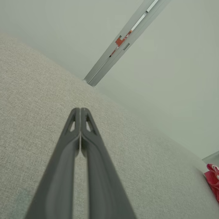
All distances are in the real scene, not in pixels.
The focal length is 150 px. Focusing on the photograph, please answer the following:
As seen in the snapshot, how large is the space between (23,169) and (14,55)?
0.25 metres

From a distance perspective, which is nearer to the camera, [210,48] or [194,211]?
[194,211]

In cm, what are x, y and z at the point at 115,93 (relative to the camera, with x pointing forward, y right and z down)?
(82.9, 2.8, -8.4)

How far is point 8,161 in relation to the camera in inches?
6.03

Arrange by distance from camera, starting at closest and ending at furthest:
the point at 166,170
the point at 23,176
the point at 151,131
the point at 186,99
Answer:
1. the point at 23,176
2. the point at 166,170
3. the point at 151,131
4. the point at 186,99

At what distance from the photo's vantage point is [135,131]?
1.383ft

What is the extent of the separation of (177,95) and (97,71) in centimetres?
43.9

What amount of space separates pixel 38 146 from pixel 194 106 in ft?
2.99

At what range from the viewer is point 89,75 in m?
0.75

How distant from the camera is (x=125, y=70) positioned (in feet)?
2.47

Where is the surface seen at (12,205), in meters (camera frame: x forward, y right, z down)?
(0.134, -0.098, 0.099)

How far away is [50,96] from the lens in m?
0.27

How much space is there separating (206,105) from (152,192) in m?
0.78

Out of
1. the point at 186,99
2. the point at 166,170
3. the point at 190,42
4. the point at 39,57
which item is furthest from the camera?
the point at 186,99

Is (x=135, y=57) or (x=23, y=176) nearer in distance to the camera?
(x=23, y=176)

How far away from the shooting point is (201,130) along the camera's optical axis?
3.393 ft

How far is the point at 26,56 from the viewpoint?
0.32 m

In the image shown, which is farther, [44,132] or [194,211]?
[194,211]

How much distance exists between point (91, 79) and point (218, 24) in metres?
0.57

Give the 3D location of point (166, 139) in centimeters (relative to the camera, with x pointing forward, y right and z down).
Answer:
(58.2, 19.7, 10.3)

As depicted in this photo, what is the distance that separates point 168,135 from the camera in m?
1.04

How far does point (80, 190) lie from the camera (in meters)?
0.20

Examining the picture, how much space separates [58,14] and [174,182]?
0.69 metres
